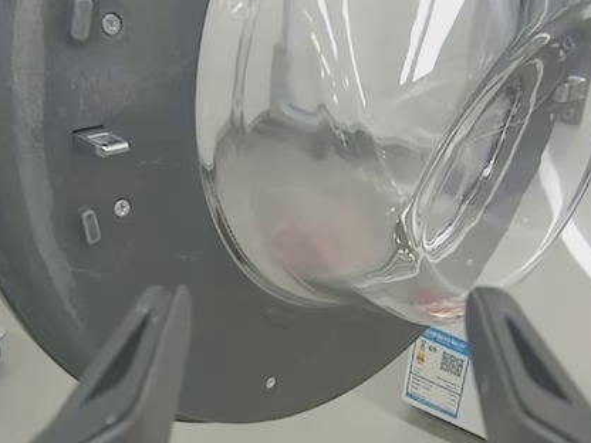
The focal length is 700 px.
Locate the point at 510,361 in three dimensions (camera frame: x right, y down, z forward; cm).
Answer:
(2.6, 1.7, 8.1)

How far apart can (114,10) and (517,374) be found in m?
0.22

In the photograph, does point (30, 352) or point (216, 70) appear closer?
point (216, 70)

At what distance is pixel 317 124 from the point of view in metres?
0.29

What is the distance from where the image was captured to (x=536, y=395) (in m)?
0.07

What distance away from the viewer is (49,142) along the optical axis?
0.824 feet

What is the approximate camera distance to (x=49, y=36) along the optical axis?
0.785ft

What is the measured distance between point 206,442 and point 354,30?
56.2cm

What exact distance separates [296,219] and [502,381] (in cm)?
23.9

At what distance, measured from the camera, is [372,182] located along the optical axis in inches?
11.99

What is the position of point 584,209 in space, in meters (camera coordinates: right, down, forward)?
(0.261, -0.009, 0.607)

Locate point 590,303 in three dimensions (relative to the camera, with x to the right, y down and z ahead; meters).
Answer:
(0.270, 0.076, 0.613)

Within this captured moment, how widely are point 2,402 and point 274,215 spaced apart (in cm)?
59.6

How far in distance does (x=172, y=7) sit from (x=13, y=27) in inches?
2.42

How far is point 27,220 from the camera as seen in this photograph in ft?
0.84

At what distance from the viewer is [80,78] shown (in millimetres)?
252

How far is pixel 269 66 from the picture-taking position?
29.1cm

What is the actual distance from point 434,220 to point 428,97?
2.30 inches

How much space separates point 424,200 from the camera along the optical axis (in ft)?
1.04

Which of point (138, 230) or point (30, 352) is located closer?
point (138, 230)
